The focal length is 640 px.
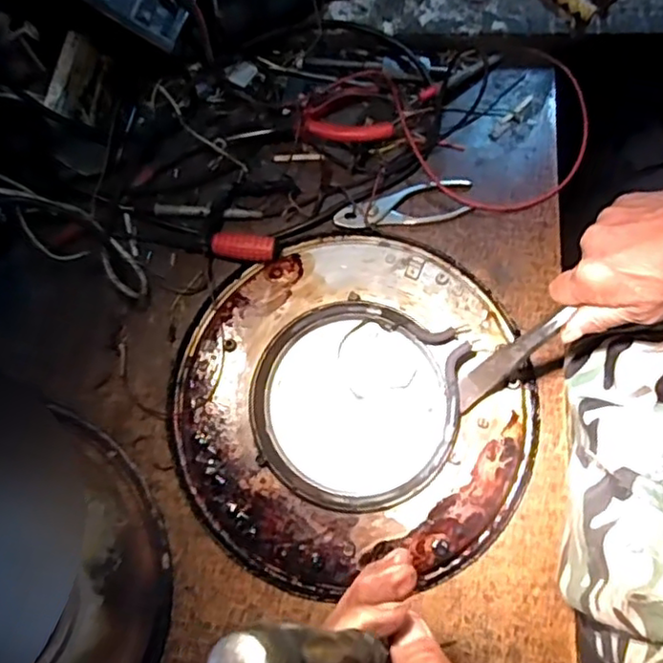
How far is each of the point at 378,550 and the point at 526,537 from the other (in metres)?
0.129

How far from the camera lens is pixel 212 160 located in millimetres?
579

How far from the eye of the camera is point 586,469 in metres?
0.439

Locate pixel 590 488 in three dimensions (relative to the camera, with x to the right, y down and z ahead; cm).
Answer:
(17.1, 10.3, 42.4)

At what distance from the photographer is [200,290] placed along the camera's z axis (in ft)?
1.864

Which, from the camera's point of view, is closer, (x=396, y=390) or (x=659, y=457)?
(x=659, y=457)

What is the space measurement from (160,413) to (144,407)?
1.4 centimetres

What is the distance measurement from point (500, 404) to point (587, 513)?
0.129m

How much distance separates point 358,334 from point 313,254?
80mm

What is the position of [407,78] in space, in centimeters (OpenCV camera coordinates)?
(7.1, -23.6, 60.2)

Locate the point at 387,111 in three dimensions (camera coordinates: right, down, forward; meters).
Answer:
(0.051, -0.199, 0.584)

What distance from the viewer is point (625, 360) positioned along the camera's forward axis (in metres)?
0.477

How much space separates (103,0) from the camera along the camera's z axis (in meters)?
0.522

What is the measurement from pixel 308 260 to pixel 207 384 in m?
0.135

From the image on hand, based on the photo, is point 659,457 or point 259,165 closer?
point 659,457

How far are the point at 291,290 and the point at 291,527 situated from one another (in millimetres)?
194

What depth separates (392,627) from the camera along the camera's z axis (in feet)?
0.908

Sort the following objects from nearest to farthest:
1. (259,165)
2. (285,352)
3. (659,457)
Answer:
(659,457), (285,352), (259,165)

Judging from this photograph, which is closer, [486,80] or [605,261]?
[605,261]

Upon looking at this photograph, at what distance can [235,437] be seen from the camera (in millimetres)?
522

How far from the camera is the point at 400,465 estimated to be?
520 mm

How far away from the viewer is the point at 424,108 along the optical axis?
60.3 centimetres

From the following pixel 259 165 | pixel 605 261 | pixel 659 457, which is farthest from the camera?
pixel 259 165
